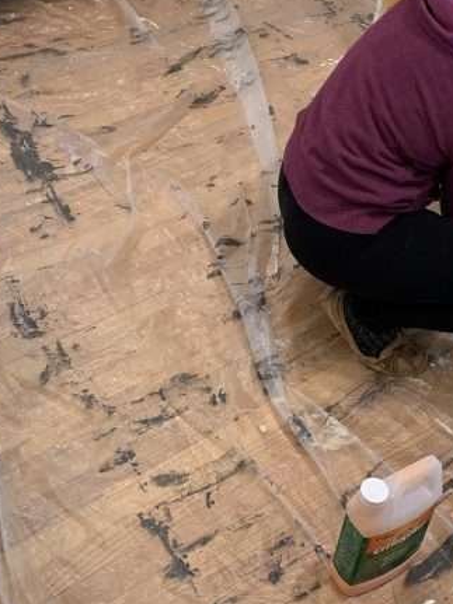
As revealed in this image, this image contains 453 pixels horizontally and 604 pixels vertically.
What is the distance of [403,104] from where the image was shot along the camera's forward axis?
1759mm

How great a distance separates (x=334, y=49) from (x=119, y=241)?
35.7 inches

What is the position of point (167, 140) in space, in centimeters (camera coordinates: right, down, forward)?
(-14, -38, 249)

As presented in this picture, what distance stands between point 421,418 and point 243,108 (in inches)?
37.1

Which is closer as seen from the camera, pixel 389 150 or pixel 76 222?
pixel 389 150

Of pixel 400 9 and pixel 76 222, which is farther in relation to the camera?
pixel 76 222

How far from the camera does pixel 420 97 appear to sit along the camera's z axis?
68.6 inches

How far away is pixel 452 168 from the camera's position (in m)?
1.84

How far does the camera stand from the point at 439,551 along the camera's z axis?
1855 millimetres

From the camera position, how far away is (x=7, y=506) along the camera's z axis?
1827 millimetres

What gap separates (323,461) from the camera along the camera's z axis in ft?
6.39

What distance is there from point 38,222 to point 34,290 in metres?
0.19

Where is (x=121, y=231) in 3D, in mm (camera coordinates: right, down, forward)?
(-222, -150, 2274)

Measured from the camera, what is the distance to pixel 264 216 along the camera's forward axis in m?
2.34

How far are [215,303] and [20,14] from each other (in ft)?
3.61

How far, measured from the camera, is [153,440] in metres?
1.94

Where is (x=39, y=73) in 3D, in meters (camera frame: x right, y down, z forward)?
(-0.46, -0.56, 2.61)

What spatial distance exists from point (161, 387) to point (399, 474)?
53cm

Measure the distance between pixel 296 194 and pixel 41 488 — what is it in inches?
27.1

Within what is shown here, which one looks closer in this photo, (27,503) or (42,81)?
(27,503)

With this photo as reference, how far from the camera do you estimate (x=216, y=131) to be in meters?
2.53
